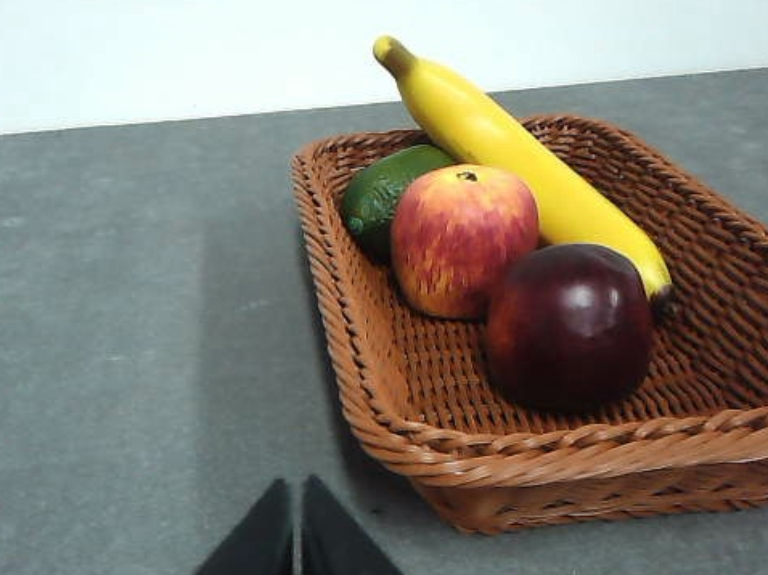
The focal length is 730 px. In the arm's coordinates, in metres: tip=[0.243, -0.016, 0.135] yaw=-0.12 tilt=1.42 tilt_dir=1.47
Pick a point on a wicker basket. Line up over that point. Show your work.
Wicker basket: pixel (543, 458)
Going straight down, the gripper lands: below the picture
Offset right in the picture: about 0.065 m
Offset up in the picture: about 0.070 m
Picture right, in the arm's axes = (cos(yaw), sin(yaw)) = (cos(-0.12), sin(-0.12)) = (0.993, -0.120)
Picture up, in the arm's axes = (-sin(yaw), cos(yaw)) = (0.120, 0.993)
Move = offset right * picture right + offset up * picture up = 0.065 * (0.993, -0.120) + 0.070 * (0.120, 0.993) = (0.073, 0.062) m
Goal = tip + move = (0.243, -0.016) + (0.073, 0.062) = (0.316, 0.046) m
Distance to move = sqrt(0.073^2 + 0.062^2) = 0.096 m
Lined up already (within 0.02 m)? 0.096 >= 0.02, so no
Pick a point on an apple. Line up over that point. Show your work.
Apple: pixel (463, 236)
Going straight down, the gripper lands: below the picture
Offset right in the picture: about 0.069 m
Offset up in the picture: about 0.209 m
Picture right, in the arm's axes = (cos(yaw), sin(yaw)) = (cos(-0.12), sin(-0.12)) = (0.993, -0.120)
Picture up, in the arm's axes = (-sin(yaw), cos(yaw)) = (0.120, 0.993)
Move = offset right * picture right + offset up * picture up = 0.069 * (0.993, -0.120) + 0.209 * (0.120, 0.993) = (0.094, 0.199) m
Goal = tip + move = (0.243, -0.016) + (0.094, 0.199) = (0.337, 0.183) m
Distance to move = sqrt(0.094^2 + 0.199^2) = 0.220 m
Lined up already (within 0.02 m)? 0.220 >= 0.02, so no
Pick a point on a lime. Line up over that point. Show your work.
Lime: pixel (391, 193)
Going straight down, the gripper lands: below the picture
Offset right in the picture: about 0.044 m
Offset up in the picture: about 0.277 m
Picture right, in the arm's axes = (cos(yaw), sin(yaw)) = (cos(-0.12), sin(-0.12)) = (0.993, -0.120)
Picture up, in the arm's axes = (-sin(yaw), cos(yaw)) = (0.120, 0.993)
Move = offset right * picture right + offset up * picture up = 0.044 * (0.993, -0.120) + 0.277 * (0.120, 0.993) = (0.077, 0.270) m
Goal = tip + move = (0.243, -0.016) + (0.077, 0.270) = (0.320, 0.254) m
Distance to move = sqrt(0.077^2 + 0.270^2) = 0.281 m
Lined up already (within 0.02 m)? 0.281 >= 0.02, so no
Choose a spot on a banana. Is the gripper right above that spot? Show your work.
Banana: pixel (519, 159)
Going straight down, the gripper lands: below the picture
Offset right in the picture: about 0.114 m
Offset up in the picture: about 0.289 m
Picture right, in the arm's axes = (cos(yaw), sin(yaw)) = (cos(-0.12), sin(-0.12)) = (0.993, -0.120)
Picture up, in the arm's axes = (-sin(yaw), cos(yaw)) = (0.120, 0.993)
Move = offset right * picture right + offset up * picture up = 0.114 * (0.993, -0.120) + 0.289 * (0.120, 0.993) = (0.148, 0.273) m
Goal = tip + move = (0.243, -0.016) + (0.148, 0.273) = (0.391, 0.257) m
Distance to move = sqrt(0.148^2 + 0.273^2) = 0.311 m
Lined up (within 0.02 m)? 0.311 >= 0.02, so no
